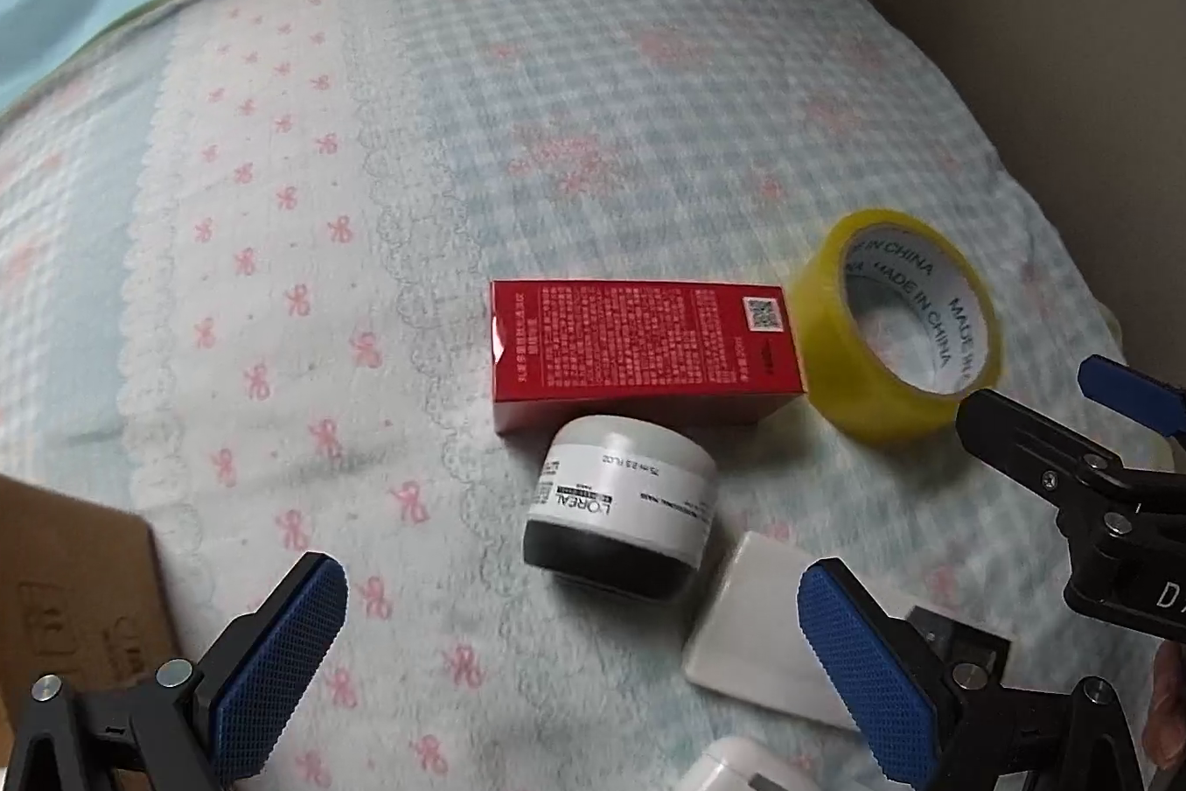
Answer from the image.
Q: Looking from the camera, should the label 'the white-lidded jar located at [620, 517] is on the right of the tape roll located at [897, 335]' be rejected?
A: yes
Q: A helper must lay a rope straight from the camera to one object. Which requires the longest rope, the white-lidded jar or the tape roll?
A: the tape roll
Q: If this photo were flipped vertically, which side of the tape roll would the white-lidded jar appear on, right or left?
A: left
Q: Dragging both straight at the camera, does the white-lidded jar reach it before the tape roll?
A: yes
